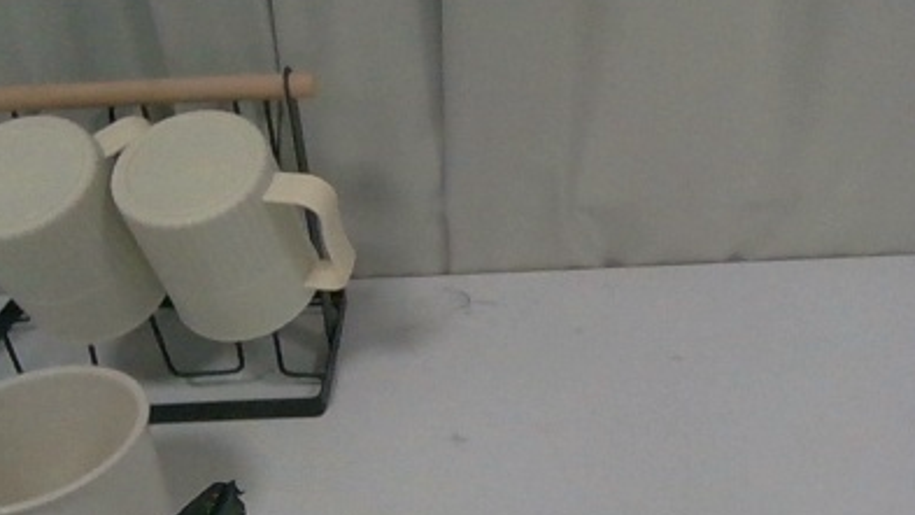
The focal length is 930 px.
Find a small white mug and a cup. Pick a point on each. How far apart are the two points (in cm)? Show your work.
Small white mug: pixel (24, 192), depth ≈ 42.5 cm
Cup: pixel (33, 464), depth ≈ 42.7 cm
Difference across the image ≈ 12.6 cm
Depth difference = 42.7 - 42.5 = 0.2 cm
Straight-line distance = √(difference across the image² + depth difference²) = √(12.6² + 0.2²) = 12.6 cm
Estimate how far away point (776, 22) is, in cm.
55.8
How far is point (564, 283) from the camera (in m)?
0.655
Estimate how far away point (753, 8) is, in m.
0.551
